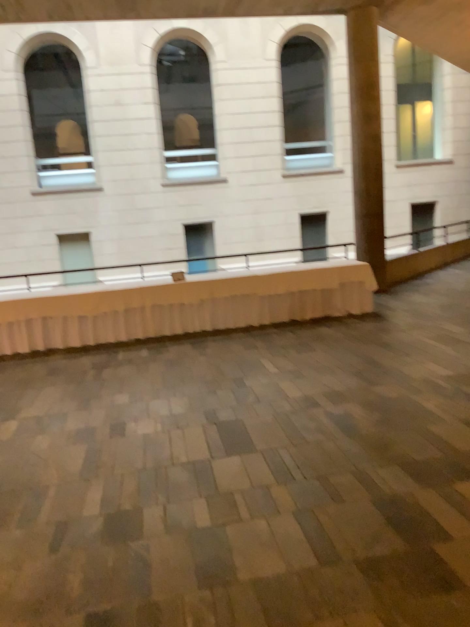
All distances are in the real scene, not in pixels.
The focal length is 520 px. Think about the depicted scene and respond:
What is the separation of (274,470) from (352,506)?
609mm

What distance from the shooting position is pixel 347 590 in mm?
2143

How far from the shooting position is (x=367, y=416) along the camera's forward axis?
3939 millimetres

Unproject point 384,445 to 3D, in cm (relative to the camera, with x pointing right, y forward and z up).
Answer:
(99, 343, -92)

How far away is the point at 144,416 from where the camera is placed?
4.33 m

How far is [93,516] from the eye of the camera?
288 centimetres

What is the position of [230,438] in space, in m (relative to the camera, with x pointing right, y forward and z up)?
(-0.03, 3.76, -0.95)

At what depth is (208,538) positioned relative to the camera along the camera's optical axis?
8.44 feet

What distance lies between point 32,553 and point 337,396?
267cm

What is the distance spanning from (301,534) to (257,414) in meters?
1.67

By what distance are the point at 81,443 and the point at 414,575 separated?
8.40 ft

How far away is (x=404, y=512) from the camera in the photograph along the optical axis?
8.75ft

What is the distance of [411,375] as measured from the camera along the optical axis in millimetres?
4789

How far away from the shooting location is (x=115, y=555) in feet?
8.22

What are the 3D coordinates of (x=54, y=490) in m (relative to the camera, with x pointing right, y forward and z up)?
(-1.12, 3.23, -1.14)

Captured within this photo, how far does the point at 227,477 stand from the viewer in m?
3.19
